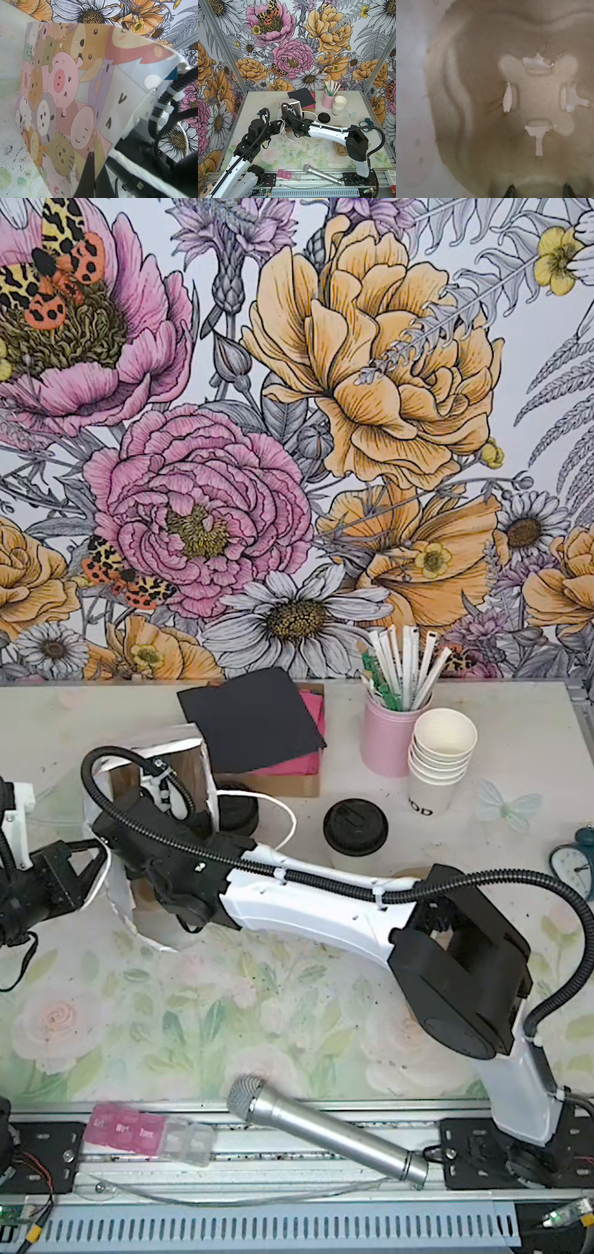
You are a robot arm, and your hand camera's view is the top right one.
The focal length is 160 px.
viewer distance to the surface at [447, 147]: 97 mm
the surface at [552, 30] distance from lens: 80 mm
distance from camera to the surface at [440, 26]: 85 mm
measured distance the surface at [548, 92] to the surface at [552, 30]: 40 mm
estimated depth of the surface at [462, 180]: 99 mm
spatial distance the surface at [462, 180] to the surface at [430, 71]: 59 mm
